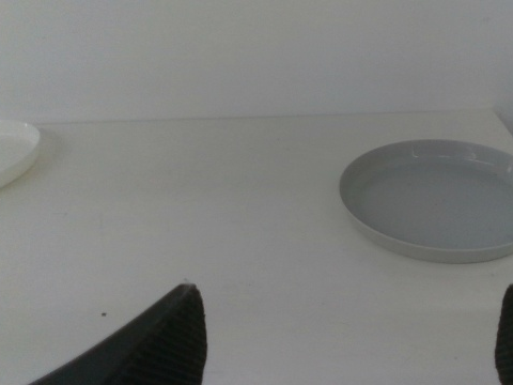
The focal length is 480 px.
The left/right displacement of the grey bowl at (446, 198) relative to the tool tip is 10.2 cm right.
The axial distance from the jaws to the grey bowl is 31.4 cm.
